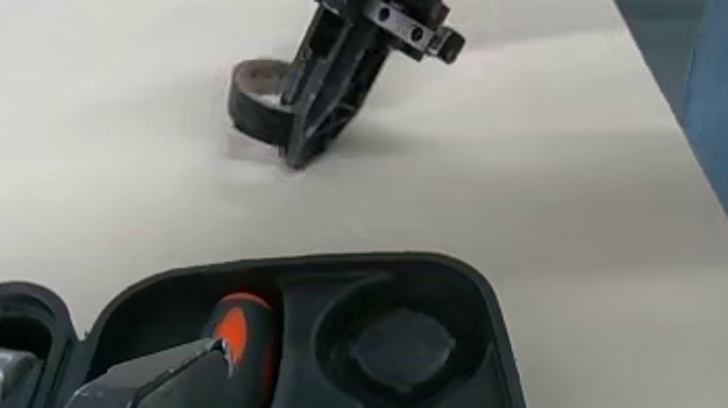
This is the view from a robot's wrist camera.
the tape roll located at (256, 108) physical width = 2.3 cm
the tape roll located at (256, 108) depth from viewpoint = 35.4 cm
